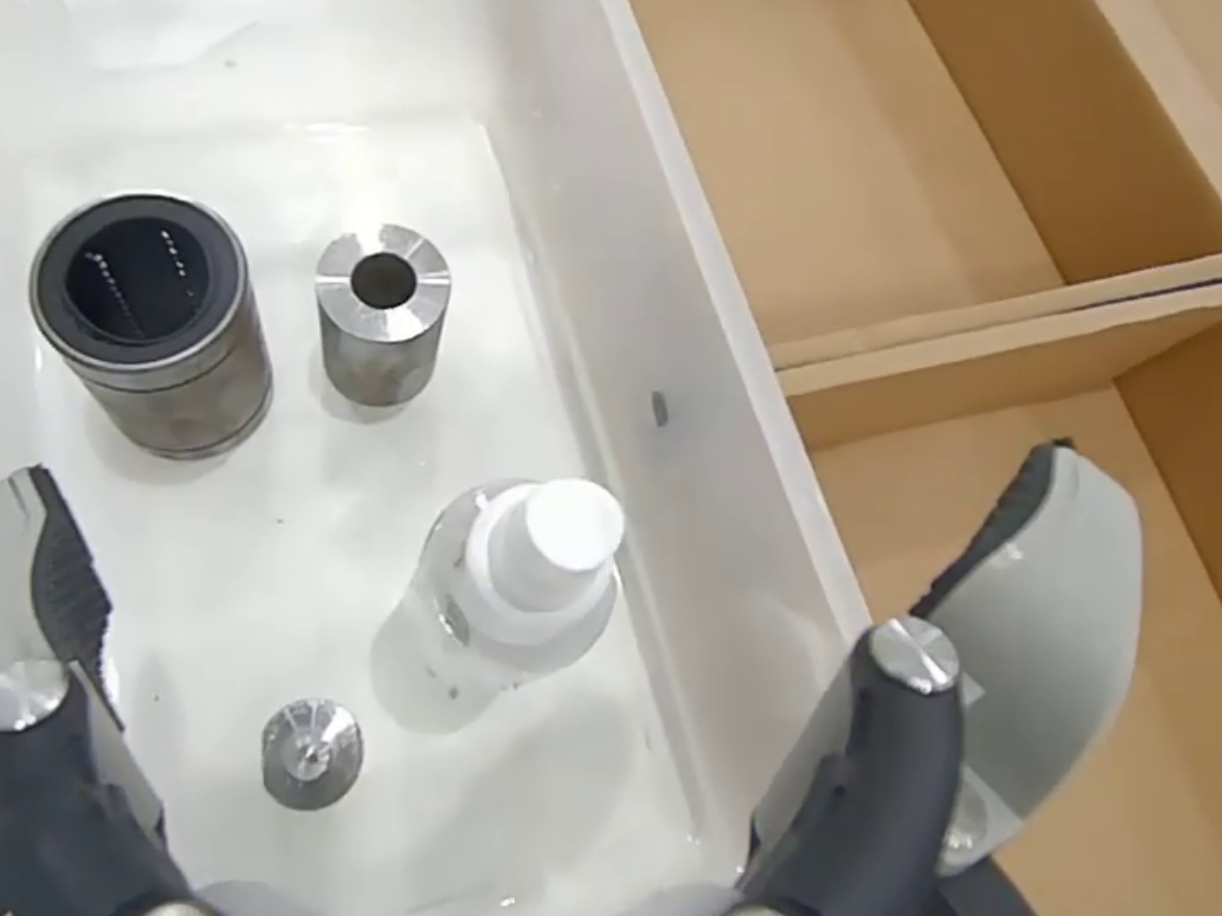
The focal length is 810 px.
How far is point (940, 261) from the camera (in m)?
0.32
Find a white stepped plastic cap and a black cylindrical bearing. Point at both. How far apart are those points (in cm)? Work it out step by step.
White stepped plastic cap: pixel (552, 550), depth ≈ 11.6 cm
Black cylindrical bearing: pixel (140, 284), depth ≈ 22.0 cm
Gap in the image plane ≈ 12.1 cm
Depth gap = 22.0 − 11.6 = 10.4 cm
Distance = √(gap in the image plane² + depth gap²) = √(12.1² + 10.4²) = 16.0 cm
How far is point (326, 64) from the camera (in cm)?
27.5
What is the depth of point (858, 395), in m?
0.23
